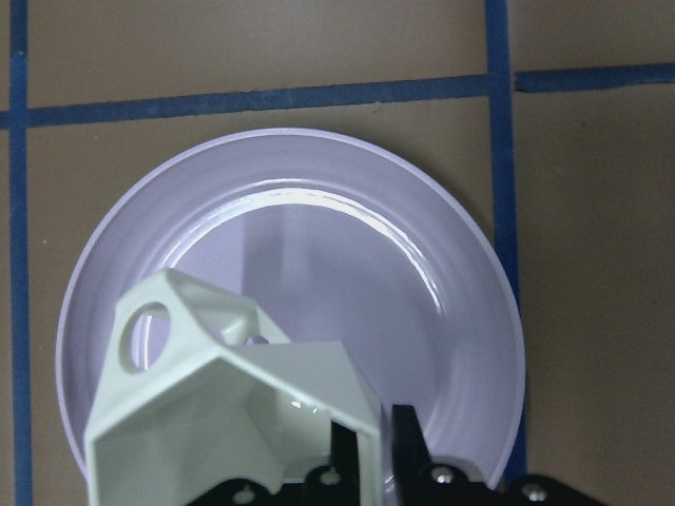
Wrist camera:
Judging by eye, point (604, 283) is 21.4 centimetres from the camera.
Comparing point (432, 478) and point (548, 240), the smaller distance from the camera belongs to point (432, 478).
The z-distance from the camera to point (297, 158) is 21.0 centimetres.
The camera sees point (40, 49) at a depth of 24.5 centimetres.
In this image, the depth of point (316, 59) is roughly 23.0 centimetres.
In this image, the depth of point (368, 60) is roughly 22.7 centimetres.
Going straight from point (40, 49) to point (368, 60) covers 16.6 centimetres.
